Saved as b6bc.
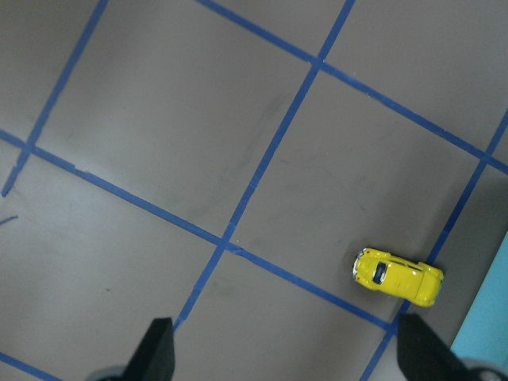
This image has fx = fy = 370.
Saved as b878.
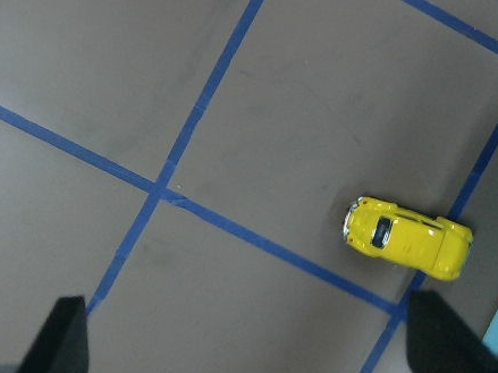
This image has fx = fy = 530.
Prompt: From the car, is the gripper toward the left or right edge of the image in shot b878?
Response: left

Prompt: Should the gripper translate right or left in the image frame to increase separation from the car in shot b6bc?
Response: left

